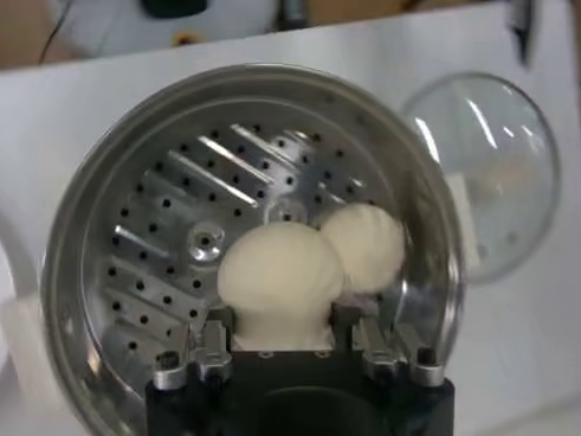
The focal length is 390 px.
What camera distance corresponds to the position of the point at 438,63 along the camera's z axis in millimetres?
542

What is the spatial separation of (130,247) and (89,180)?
0.082 metres

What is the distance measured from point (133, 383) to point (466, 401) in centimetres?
49.3

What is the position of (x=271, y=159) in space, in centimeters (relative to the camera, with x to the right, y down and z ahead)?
(-1.7, -4.9, 33.2)

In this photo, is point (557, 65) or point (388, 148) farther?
point (557, 65)

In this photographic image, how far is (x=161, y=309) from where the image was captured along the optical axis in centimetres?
31.3

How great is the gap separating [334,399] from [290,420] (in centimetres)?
1.7

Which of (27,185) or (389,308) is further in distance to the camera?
(27,185)

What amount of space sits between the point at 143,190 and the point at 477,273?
47.1cm

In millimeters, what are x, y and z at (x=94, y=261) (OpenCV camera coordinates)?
(-154, 34, 294)

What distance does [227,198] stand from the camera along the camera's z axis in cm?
32.3

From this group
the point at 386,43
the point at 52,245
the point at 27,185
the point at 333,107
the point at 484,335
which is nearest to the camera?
the point at 52,245

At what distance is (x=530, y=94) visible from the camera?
57.9cm

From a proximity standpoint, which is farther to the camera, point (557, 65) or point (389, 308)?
point (557, 65)

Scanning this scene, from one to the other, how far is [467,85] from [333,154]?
1.041 ft

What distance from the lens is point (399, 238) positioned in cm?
32.1

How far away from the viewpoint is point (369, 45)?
515 mm

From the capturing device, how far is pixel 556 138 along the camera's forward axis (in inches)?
23.33

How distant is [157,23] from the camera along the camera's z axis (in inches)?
35.37

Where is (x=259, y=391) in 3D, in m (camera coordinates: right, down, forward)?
(-0.011, 0.062, 0.139)

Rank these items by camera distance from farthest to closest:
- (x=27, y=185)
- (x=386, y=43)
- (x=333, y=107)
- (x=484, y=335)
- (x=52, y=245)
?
(x=484, y=335)
(x=386, y=43)
(x=27, y=185)
(x=333, y=107)
(x=52, y=245)

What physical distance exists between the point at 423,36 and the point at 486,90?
119mm

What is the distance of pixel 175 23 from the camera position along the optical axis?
2.981 feet
